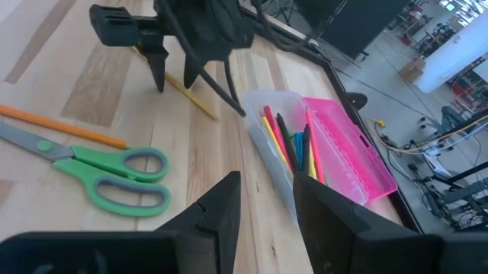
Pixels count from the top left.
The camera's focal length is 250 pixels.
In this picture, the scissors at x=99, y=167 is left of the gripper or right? That's left.
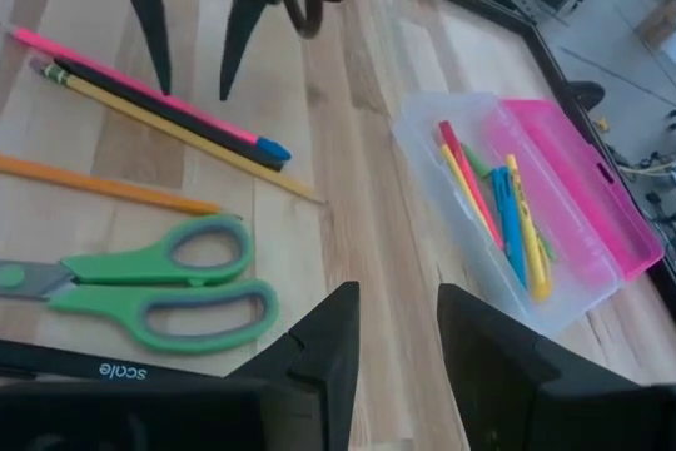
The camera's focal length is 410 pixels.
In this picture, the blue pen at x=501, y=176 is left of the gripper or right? That's right.
